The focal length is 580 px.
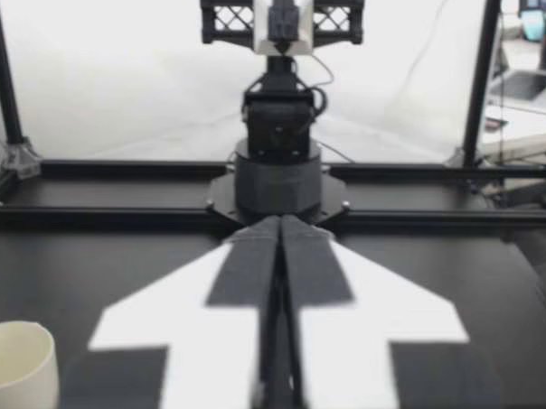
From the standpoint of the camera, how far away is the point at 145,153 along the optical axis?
98.3 cm

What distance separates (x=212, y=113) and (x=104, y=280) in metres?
0.40

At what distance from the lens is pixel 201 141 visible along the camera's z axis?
0.98 metres

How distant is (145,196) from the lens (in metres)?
0.84

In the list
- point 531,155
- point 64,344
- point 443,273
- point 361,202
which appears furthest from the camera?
point 531,155

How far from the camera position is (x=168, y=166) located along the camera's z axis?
899mm

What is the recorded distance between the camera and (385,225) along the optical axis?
773mm

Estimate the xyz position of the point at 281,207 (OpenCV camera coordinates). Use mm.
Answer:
(11, 4, 754)

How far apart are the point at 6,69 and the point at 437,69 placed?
65.5cm

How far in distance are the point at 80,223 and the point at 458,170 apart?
0.57 metres

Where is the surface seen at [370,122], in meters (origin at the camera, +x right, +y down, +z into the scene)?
(0.165, -0.140, 0.978)

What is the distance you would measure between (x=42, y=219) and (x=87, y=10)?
12.76 inches

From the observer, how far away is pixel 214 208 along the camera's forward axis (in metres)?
0.77

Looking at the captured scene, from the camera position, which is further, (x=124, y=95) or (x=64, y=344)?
(x=124, y=95)

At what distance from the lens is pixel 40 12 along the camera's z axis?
85.2cm

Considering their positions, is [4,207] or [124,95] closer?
[4,207]

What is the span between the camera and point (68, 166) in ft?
2.95

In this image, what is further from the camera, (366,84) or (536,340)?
(366,84)

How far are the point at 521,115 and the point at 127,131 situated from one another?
76.4 cm

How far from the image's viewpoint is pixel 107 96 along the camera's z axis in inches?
36.50

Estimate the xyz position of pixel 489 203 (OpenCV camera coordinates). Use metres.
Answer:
(0.315, -0.001, 0.832)

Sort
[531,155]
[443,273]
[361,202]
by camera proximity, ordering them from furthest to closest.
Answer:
[531,155]
[361,202]
[443,273]

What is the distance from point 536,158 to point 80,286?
787 mm
